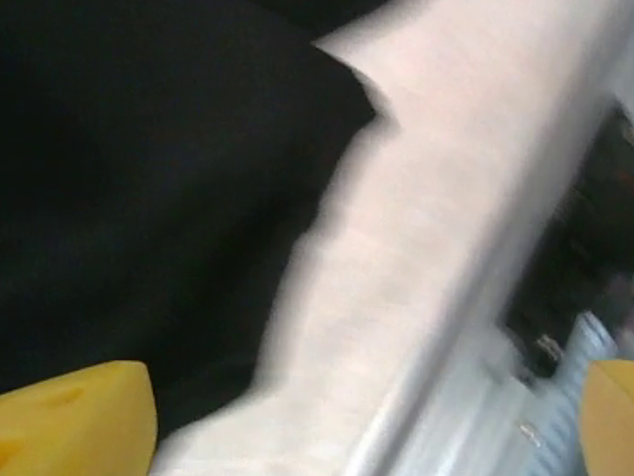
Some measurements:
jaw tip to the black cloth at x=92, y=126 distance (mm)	148
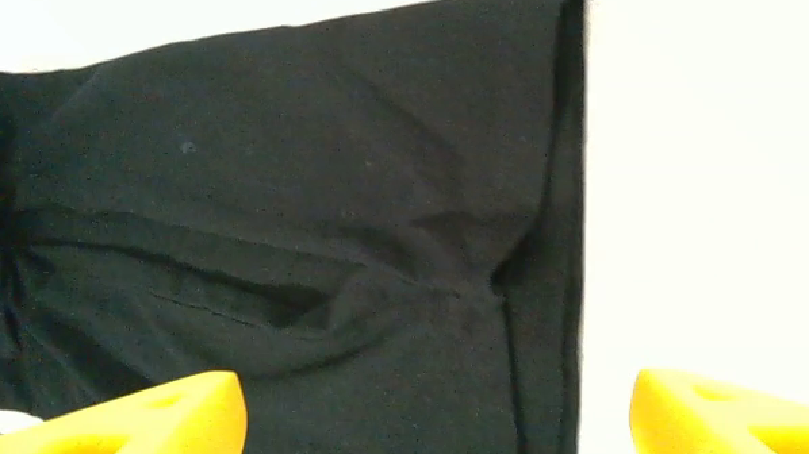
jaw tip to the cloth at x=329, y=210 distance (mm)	151
